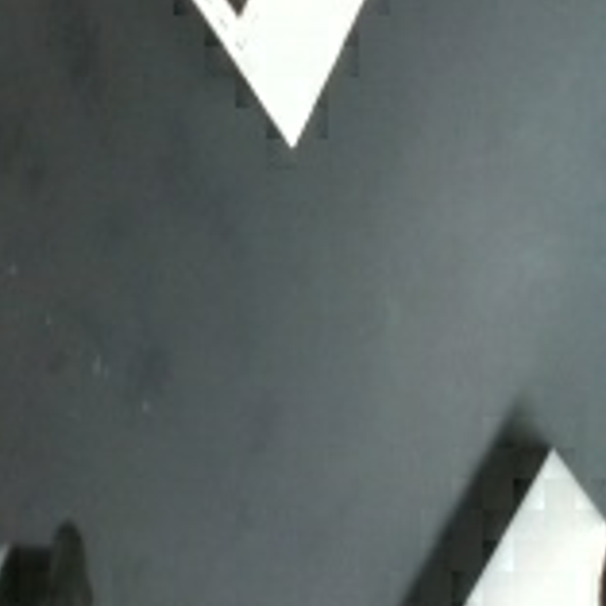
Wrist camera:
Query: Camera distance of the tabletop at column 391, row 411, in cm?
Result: The camera is 19.6 cm from the tabletop at column 391, row 411.
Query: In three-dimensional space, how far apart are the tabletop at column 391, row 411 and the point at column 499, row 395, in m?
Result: They're about 0.037 m apart.
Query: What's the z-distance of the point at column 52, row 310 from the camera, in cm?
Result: Its depth is about 17.3 cm.
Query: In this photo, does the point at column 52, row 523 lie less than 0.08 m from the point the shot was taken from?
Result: no
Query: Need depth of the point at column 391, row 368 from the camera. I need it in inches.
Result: About 7.6 in from the camera.
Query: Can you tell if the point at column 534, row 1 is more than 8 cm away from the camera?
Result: yes
